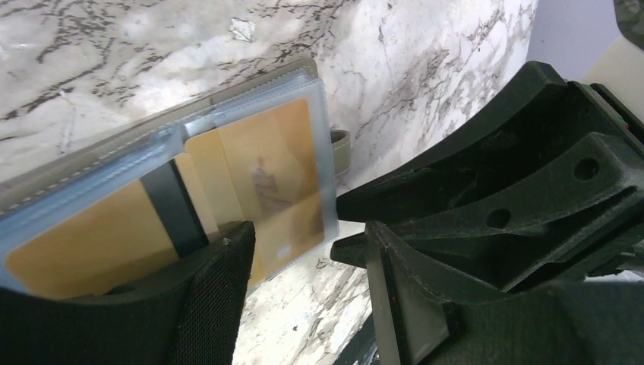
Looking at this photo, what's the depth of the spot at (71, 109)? 0.09 meters.
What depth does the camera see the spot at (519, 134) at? 0.15 meters.
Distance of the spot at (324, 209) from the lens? 0.18 meters.
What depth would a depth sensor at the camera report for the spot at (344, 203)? 0.18 meters.
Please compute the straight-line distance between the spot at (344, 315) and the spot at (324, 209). 0.14 meters.
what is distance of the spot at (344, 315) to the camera 0.28 meters.
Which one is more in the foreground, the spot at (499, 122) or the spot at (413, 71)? The spot at (499, 122).
